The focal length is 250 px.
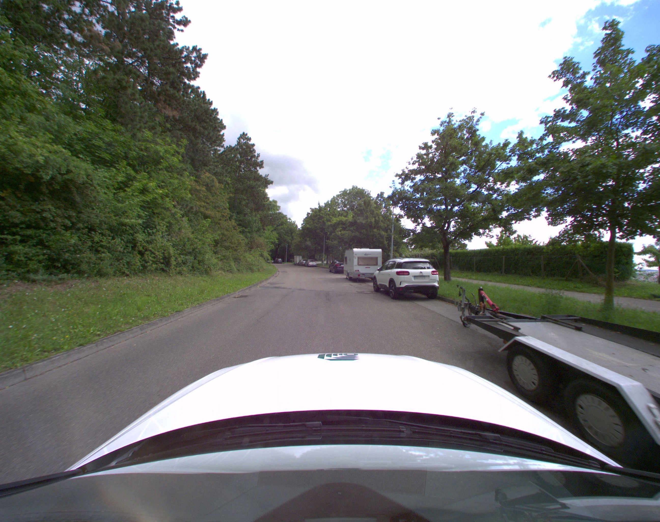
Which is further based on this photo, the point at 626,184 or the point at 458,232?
the point at 458,232

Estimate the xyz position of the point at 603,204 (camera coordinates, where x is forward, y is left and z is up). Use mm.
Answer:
(6224, -6767, 1379)

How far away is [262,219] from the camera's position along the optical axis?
84.7 ft

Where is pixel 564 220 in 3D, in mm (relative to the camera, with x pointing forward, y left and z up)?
(7913, -7376, 1219)

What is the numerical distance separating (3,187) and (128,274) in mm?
3443

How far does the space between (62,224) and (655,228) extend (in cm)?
1620

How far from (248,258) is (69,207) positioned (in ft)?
43.8

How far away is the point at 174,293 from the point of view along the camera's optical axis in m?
8.32

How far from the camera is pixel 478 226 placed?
46.7 feet

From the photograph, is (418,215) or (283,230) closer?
(418,215)

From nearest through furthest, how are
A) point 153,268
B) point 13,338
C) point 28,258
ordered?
1. point 13,338
2. point 28,258
3. point 153,268

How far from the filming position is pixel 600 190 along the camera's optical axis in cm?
613

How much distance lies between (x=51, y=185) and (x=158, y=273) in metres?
4.46

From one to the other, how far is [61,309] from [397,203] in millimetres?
14530

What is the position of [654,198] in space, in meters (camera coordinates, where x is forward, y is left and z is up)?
(5.26, -6.82, 1.29)

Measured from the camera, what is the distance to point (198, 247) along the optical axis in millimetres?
11771

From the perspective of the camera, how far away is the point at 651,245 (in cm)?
1711

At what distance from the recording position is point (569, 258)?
593 inches

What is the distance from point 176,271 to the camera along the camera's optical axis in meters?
10.4

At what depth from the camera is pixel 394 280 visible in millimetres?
10092

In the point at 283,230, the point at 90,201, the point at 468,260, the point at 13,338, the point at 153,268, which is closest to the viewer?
the point at 13,338

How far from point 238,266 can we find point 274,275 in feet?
18.9

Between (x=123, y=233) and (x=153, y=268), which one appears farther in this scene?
(x=153, y=268)
